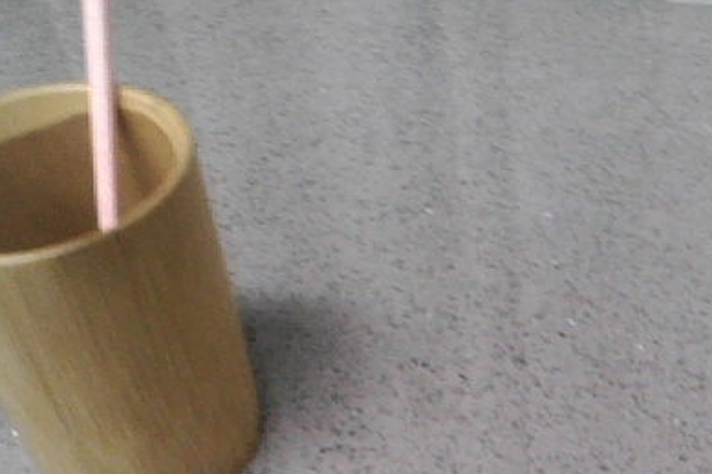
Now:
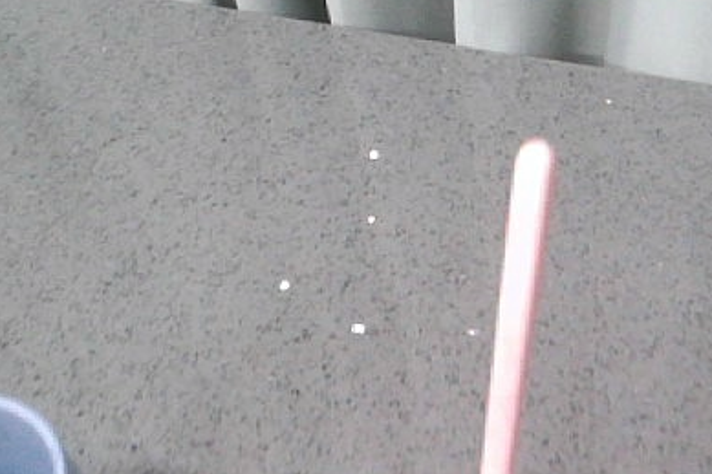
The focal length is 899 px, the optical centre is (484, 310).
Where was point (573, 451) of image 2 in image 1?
[249, 209]
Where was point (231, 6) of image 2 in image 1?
out of view
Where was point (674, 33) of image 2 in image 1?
out of view
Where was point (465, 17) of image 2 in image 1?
out of view
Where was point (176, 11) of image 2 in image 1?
out of view
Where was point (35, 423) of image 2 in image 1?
out of view
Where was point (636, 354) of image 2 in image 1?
[303, 146]
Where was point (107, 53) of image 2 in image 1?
out of view
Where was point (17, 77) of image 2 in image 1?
out of view
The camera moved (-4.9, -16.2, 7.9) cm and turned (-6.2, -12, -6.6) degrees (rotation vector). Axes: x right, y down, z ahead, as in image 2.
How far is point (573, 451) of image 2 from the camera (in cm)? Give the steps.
Match in image 1: (249, 209)
Lens distortion: small
Without the rotation = (249, 209) rotated by (6.2, 12, 6.6) degrees = (458, 98)
Parallax in y = 98 − 451 = -353 px
Pixels from centre = 98 − 310 = -212 px
Depth = (focal length × move down − pixels from centre × move ahead) / parallax = (899 × (-16.2) − (-212) × 7.9) / (-353) = (-14563.8 − (-1674.8)) / (-353) = -12889 / (-353) = 36.5 cm
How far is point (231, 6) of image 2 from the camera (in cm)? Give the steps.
Match in image 1: out of view, so can't triangulate
Depth ≈ 58.4 cm
